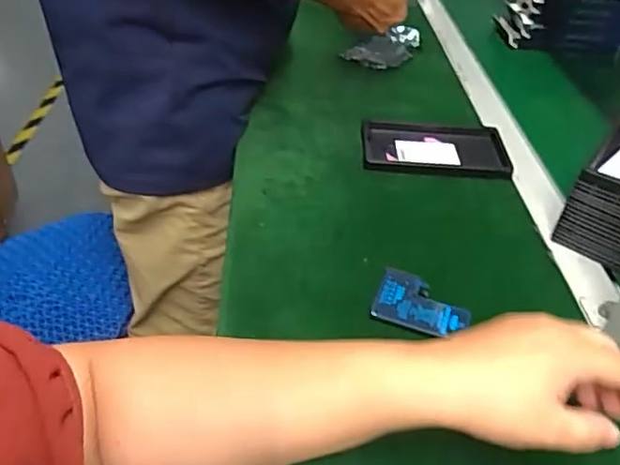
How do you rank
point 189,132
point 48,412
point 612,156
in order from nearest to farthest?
point 48,412 < point 612,156 < point 189,132

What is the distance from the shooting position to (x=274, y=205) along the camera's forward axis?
55.5 centimetres

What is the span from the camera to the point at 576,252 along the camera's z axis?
0.53 meters

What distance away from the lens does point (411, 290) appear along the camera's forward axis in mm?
472

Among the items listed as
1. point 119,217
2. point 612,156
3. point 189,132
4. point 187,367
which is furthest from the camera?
point 119,217

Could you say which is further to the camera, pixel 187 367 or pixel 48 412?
pixel 187 367

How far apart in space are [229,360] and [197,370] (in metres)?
0.02

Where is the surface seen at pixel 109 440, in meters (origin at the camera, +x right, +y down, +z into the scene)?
(-0.111, 0.115, 0.315)

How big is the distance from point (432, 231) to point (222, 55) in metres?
0.28

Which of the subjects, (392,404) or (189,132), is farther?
(189,132)

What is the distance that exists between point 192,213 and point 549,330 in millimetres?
463

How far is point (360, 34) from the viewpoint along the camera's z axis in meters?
0.89

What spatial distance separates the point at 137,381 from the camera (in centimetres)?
32.1

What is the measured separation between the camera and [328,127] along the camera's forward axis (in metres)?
0.68

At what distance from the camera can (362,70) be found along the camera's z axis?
82.0 centimetres

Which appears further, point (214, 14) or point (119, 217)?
point (119, 217)

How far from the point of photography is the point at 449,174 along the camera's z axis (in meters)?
0.61

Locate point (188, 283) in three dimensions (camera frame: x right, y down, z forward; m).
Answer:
(-0.161, 0.068, 0.752)

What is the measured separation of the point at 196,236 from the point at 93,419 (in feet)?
1.31

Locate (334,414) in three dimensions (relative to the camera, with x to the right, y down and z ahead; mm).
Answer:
(13, 100, 311)

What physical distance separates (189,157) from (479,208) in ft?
1.04

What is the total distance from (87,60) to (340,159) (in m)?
0.29

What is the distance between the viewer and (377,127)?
671 mm
